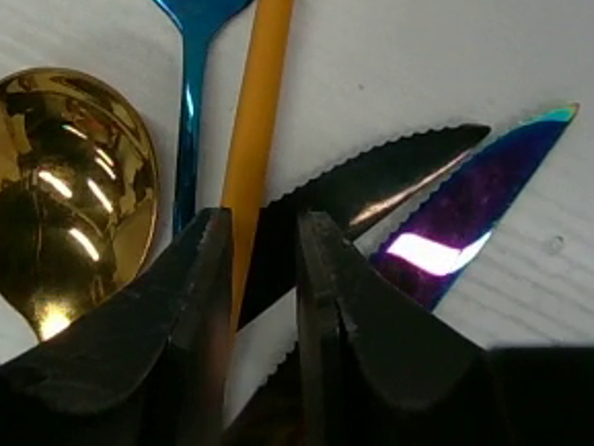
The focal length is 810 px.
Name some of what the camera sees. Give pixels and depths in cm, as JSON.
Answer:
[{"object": "gold spoon", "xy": [52, 190], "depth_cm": 14.6}, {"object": "black serrated knife", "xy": [401, 169], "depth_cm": 16.9}, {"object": "purple-iridescent knife", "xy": [484, 200], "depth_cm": 17.0}]

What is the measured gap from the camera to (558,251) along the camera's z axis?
0.176m

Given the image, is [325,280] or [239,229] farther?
[239,229]

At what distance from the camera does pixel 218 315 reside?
12.6 centimetres

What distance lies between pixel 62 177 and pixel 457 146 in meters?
0.080

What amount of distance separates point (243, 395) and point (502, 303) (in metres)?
0.058

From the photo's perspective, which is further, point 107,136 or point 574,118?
point 574,118

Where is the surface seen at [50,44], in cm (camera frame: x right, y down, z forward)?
(-5.1, -3.7, 16.2)

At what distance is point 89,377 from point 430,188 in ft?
0.356

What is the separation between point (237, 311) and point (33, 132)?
0.055m

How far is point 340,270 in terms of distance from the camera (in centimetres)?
10.9

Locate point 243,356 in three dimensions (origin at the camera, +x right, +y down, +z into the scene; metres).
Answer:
(-0.011, 0.028, 0.174)

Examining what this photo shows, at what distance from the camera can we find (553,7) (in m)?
0.167

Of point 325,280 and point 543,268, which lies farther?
point 543,268

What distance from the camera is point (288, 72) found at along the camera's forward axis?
0.544ft

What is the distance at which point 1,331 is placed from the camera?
172 mm

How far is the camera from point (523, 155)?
170 mm

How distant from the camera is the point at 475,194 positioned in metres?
0.170
